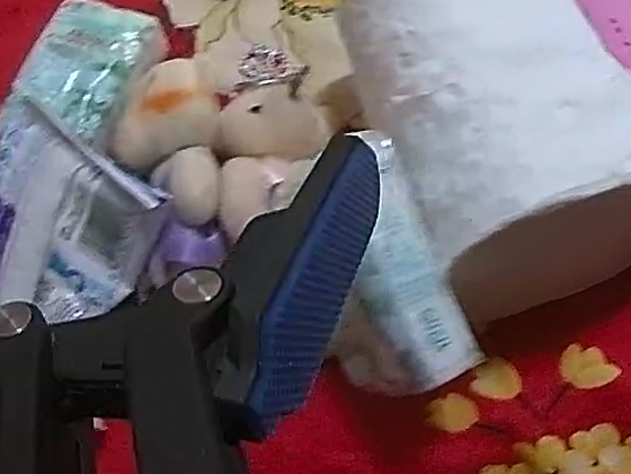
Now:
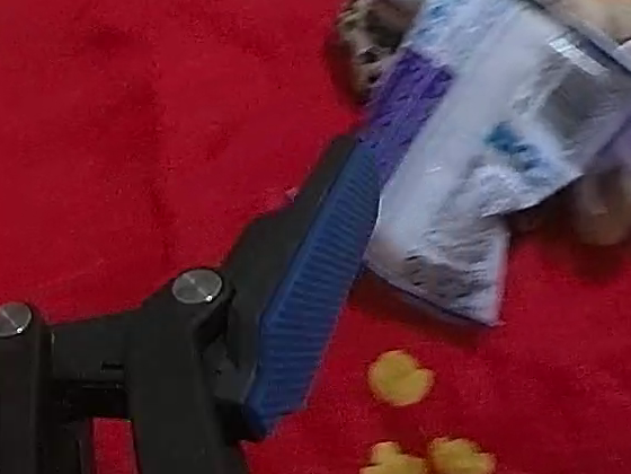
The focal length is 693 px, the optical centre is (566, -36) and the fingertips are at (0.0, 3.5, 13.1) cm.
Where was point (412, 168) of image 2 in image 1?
out of view
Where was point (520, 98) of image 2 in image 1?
[62, 228]
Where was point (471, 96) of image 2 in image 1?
[24, 231]
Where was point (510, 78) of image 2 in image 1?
[51, 211]
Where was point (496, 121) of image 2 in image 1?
[49, 250]
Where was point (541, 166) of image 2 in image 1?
[90, 287]
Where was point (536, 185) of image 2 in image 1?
[92, 304]
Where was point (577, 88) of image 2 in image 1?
[104, 214]
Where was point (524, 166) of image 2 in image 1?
[78, 288]
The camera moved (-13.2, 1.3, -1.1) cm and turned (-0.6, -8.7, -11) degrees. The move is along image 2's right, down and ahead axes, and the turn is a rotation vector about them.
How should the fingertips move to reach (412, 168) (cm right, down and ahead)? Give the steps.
Same point in image 1: out of view, so can't triangulate
Depth ≈ 19.1 cm
Right of the camera ≈ -4.5 cm
Down from the camera ≈ 5.9 cm
From the fingertips = (right, down, depth) - fingertips = (-4.5, 5.9, 19.1) - (0.0, 3.5, 13.1) = (-4.5, 2.4, 6.0) cm
Between the fingers? no
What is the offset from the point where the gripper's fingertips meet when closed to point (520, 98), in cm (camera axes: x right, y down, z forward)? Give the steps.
Same point in image 1: (62, 228)
Lens distortion: too large to triangulate
Depth ≈ 19.9 cm
Right of the camera = (x - centre x) * depth / focal length = (520 - 566) * 19.9 / 693 = -1.3 cm
Down from the camera = (y - centre y) * depth / focal length = (98 - (-36)) * 19.9 / 693 = 3.8 cm
From the fingertips = (right, down, depth) - fingertips = (-1.3, 3.8, 19.9) - (0.0, 3.5, 13.1) = (-1.3, 0.3, 6.8) cm
Between the fingers? no
